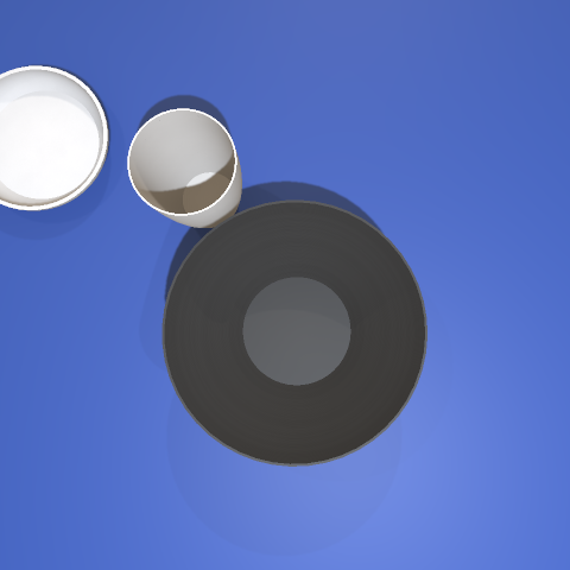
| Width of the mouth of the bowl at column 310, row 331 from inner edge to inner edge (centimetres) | 16.2 |
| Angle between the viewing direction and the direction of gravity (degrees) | 5 |
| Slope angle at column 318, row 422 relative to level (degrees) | 58 |
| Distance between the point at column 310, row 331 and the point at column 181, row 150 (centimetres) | 15.8 |
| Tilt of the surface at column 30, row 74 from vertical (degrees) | 23 |
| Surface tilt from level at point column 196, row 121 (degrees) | 88 |
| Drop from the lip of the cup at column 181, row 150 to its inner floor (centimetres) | 9.5 |
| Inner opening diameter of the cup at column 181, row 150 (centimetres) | 6.2 |
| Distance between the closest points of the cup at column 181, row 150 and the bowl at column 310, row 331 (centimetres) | 0.5 |
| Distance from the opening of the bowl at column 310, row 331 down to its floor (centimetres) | 6.8 |
